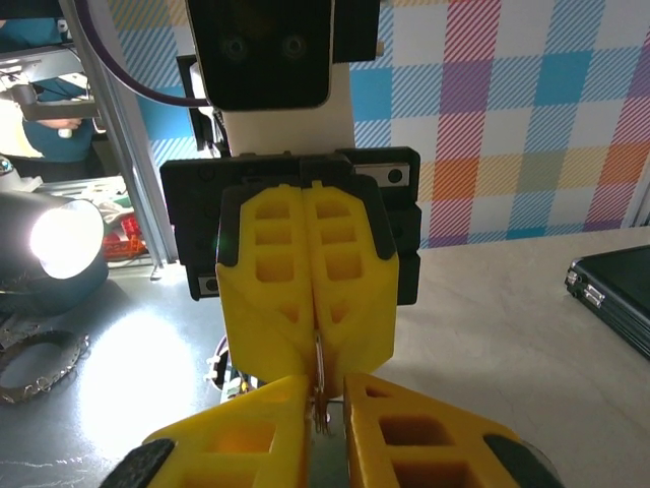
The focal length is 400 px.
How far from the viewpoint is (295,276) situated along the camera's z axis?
105 mm

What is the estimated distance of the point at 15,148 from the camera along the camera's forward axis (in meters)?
0.900

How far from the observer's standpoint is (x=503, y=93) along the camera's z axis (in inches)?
27.99

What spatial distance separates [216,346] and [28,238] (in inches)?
12.11

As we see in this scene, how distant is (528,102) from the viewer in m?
0.724

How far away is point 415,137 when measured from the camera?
0.743 meters

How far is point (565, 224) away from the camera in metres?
0.872

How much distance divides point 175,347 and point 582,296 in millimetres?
646

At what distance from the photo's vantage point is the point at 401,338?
60.8 centimetres

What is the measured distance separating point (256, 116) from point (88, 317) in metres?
0.682

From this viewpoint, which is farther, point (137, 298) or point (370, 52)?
point (137, 298)

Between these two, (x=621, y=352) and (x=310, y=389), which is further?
(x=621, y=352)

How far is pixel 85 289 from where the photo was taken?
0.715 m

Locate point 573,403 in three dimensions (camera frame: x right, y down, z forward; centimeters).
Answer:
(31.6, 19.7, 49.3)

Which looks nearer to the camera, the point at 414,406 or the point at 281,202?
the point at 414,406

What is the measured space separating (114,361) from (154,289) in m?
0.177

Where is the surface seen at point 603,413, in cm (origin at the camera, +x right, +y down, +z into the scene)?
(34.3, 20.3, 47.9)
